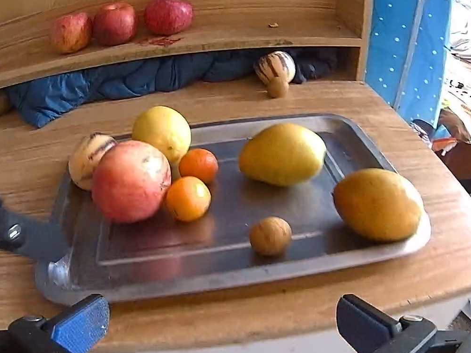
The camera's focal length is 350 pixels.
To grasp the small brown round fruit at [272, 233], the gripper must open about 1.2 in.
distance from the small brown round fruit at [272, 233] to the red apple at [114, 26] is roughly 14.6 in
